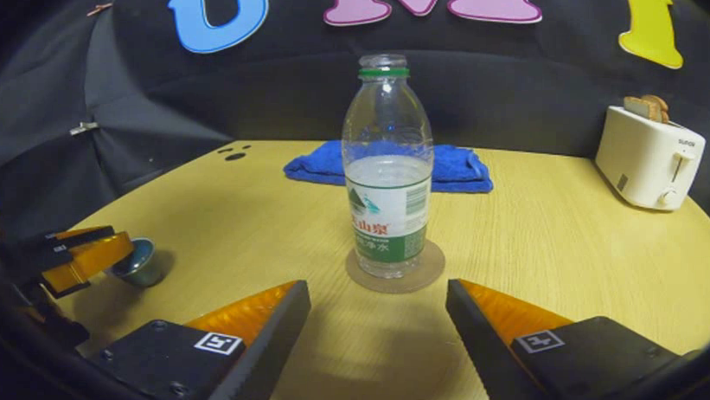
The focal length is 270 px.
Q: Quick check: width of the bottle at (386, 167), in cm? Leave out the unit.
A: 6.4
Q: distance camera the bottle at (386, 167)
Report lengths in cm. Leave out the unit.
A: 18.0
